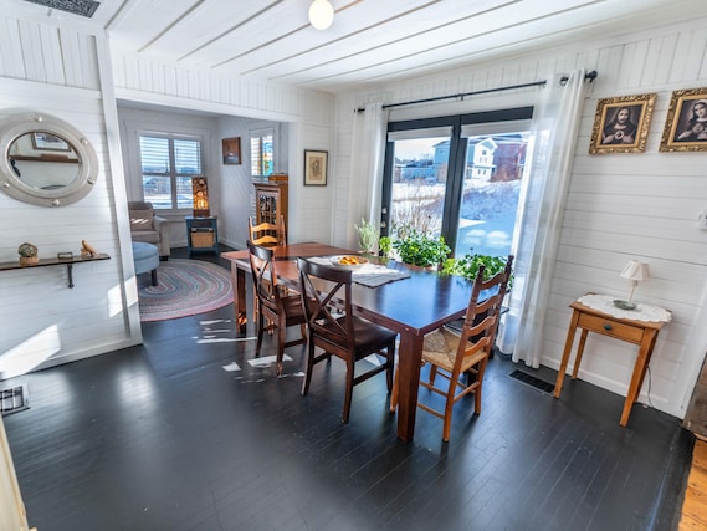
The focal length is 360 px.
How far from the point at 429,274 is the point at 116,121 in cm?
263

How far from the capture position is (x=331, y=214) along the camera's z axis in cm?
464

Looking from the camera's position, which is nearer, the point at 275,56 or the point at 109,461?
the point at 109,461

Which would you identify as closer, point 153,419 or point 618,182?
point 153,419

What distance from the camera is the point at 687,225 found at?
2.31m

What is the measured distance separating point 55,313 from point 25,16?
77.2 inches

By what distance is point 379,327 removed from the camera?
2.45m

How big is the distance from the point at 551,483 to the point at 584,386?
1163mm

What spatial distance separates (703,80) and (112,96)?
381 centimetres

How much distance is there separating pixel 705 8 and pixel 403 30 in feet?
5.35

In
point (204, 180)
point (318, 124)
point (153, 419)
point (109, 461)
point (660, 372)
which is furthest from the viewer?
point (204, 180)

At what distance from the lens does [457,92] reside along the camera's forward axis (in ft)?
10.7

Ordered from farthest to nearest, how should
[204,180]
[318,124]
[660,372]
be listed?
[204,180] → [318,124] → [660,372]

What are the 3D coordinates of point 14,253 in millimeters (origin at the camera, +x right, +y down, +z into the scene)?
(-2324, -85, 2318)

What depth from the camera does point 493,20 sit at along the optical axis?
221cm

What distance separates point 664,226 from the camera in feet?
7.86

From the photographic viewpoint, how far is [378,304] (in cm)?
211

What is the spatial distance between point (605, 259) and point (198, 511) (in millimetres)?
2943

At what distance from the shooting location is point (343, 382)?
2.63 m

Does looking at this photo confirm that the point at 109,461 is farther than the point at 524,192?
No

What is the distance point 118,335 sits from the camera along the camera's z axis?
2890 mm

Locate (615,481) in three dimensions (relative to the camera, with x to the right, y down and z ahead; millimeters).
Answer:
(1347, 1116, 1912)

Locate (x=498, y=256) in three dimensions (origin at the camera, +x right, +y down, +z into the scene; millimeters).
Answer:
(1310, -79, 3304)
